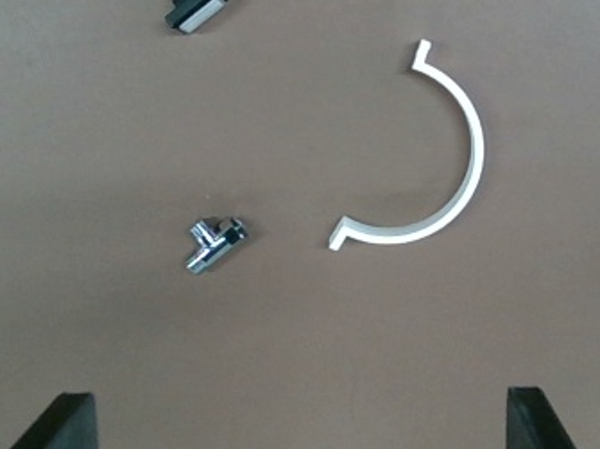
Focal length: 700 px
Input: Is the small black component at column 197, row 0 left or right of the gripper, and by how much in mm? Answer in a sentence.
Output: That's 113mm left.
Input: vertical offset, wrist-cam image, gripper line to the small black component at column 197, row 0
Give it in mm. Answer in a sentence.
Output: Shift 143mm up to line up.
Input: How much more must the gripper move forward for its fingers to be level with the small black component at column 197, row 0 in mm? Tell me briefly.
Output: 411mm ahead.
